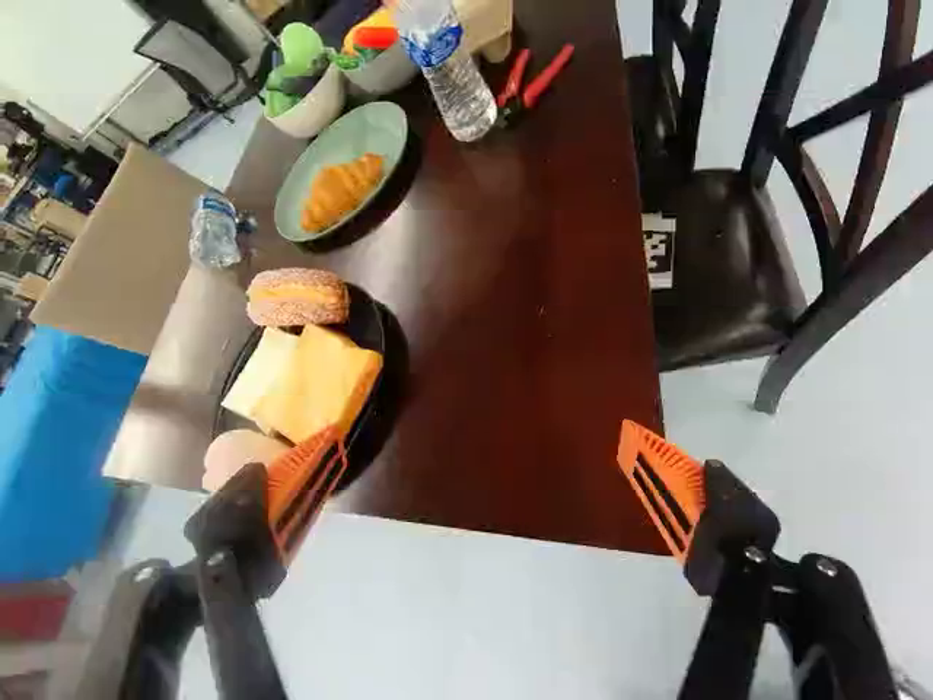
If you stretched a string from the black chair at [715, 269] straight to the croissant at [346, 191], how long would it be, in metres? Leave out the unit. 0.560
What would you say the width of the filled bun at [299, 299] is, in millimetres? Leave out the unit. 62
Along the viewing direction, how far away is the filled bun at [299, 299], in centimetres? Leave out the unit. 35.9
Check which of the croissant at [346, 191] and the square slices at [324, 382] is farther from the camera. croissant
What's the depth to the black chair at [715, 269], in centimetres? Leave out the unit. 54.6
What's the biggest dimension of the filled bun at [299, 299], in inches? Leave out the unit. 4.6
